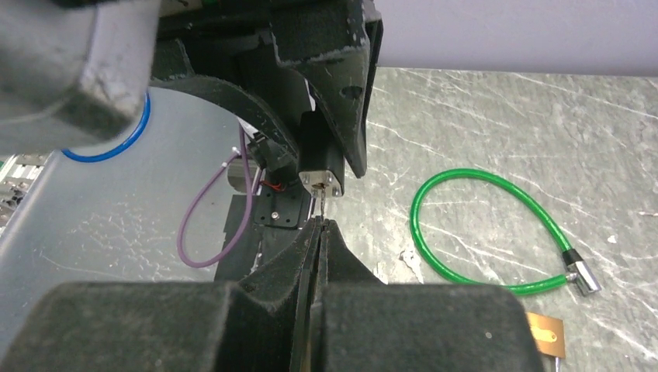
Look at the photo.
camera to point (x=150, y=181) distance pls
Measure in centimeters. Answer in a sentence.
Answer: Relative to the camera, point (x=150, y=181) sits at a depth of 57.6 centimeters.
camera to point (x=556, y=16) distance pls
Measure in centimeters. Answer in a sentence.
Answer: Relative to the camera, point (x=556, y=16) sits at a depth of 56.6 centimeters.
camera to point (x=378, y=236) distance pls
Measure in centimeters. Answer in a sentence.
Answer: Relative to the camera, point (x=378, y=236) sits at a depth of 50.3 centimeters.
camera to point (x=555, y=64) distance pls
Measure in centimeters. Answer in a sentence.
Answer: Relative to the camera, point (x=555, y=64) sits at a depth of 64.3 centimeters.
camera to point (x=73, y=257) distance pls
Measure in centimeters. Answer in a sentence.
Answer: Relative to the camera, point (x=73, y=257) sits at a depth of 52.1 centimeters.
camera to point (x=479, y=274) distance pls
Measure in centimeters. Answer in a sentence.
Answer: Relative to the camera, point (x=479, y=274) sits at a depth of 46.6 centimeters.
